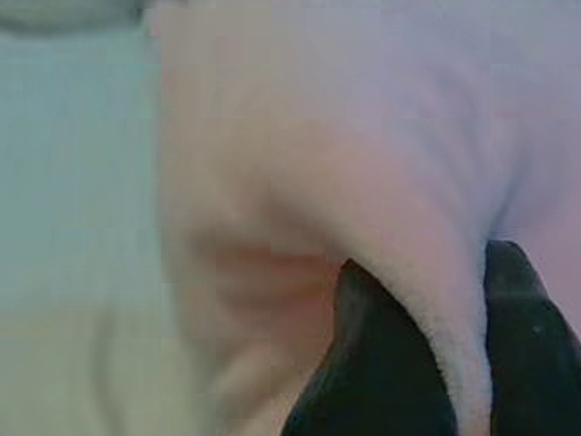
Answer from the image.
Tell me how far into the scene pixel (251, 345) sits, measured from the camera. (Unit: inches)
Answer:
5.1 inches
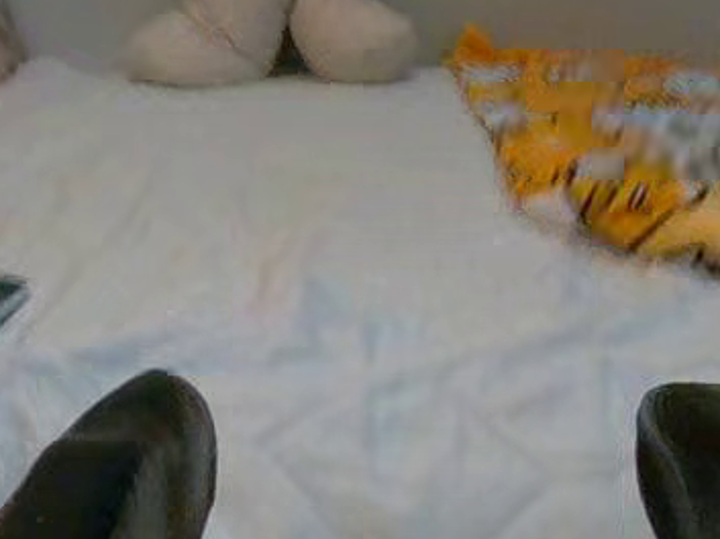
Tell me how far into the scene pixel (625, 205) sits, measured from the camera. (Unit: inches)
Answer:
27.8 inches
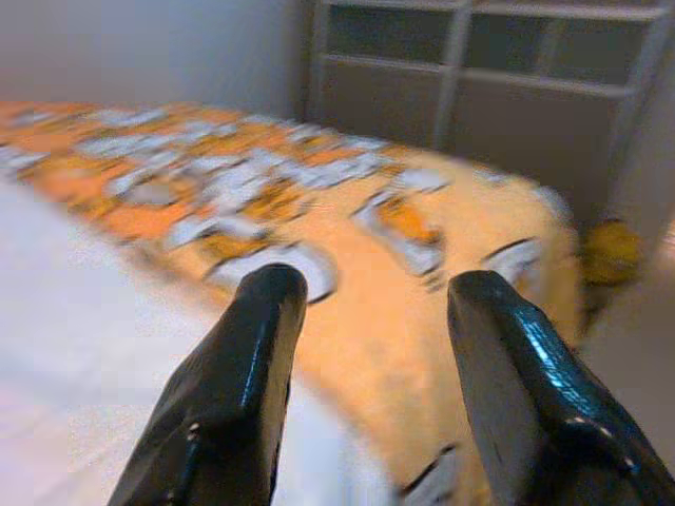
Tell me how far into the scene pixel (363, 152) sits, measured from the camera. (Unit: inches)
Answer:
38.9 inches
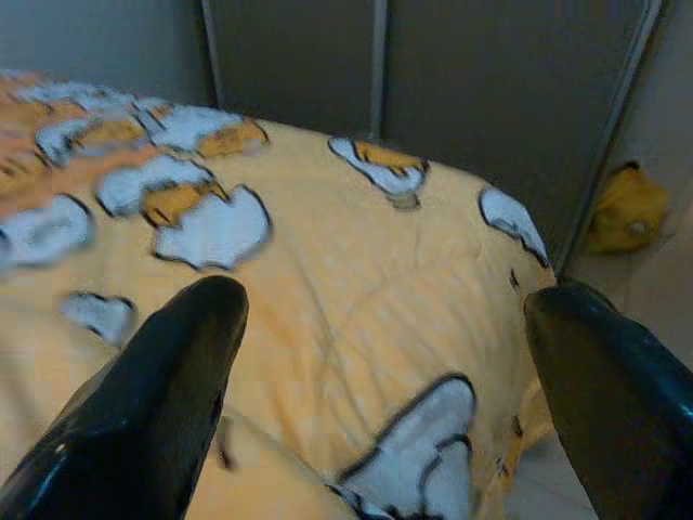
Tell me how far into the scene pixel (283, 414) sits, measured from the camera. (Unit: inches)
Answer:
9.9 inches
